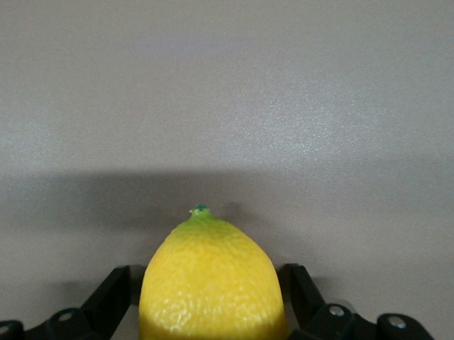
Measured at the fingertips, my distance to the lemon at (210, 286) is 7 cm.
